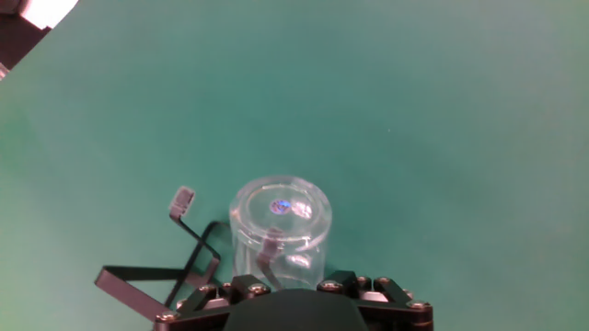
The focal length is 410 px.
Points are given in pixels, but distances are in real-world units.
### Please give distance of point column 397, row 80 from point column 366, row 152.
The distance is about 8.6 cm.

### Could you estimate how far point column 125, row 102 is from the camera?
The depth is 48.8 cm.

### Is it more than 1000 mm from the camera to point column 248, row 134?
No.

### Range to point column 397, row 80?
Looks like 44.6 cm.

